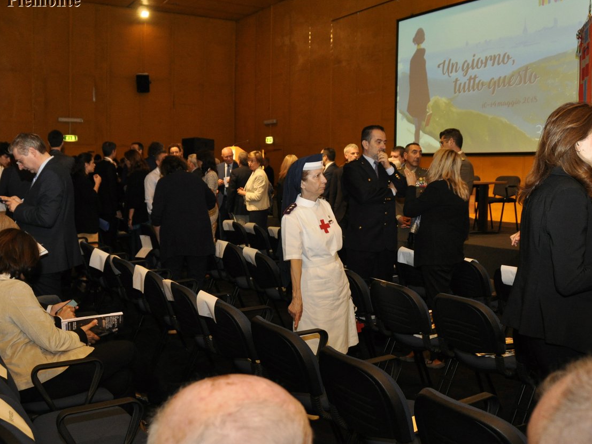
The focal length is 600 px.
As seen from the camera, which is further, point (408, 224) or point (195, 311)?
point (408, 224)

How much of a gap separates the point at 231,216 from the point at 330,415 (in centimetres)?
696

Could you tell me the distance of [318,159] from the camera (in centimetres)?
380

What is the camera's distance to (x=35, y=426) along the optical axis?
264cm

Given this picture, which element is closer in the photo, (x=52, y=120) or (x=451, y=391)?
(x=451, y=391)

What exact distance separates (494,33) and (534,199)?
8.34m

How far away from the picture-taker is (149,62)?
16065 mm

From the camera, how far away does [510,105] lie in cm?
944

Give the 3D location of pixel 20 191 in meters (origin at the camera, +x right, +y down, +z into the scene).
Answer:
(-2.79, -0.30, 6.25)

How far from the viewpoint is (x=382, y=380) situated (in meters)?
2.14

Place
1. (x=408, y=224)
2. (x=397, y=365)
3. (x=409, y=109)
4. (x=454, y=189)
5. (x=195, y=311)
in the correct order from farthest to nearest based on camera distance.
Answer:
(x=409, y=109) → (x=408, y=224) → (x=454, y=189) → (x=195, y=311) → (x=397, y=365)

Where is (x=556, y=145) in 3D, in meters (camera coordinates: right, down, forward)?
(0.94, -0.28, 2.13)

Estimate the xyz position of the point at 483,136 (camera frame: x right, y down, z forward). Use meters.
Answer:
(3.16, -1.44, 10.04)

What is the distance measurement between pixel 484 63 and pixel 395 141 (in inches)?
99.2

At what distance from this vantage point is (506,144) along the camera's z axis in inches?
379

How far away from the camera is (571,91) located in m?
8.46

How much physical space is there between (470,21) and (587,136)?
877 cm

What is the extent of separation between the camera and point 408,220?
6.62 metres

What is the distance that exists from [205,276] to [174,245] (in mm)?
717

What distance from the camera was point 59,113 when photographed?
15195 mm

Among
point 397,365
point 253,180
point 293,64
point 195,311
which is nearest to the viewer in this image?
point 397,365

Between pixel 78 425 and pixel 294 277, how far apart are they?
1.43 metres
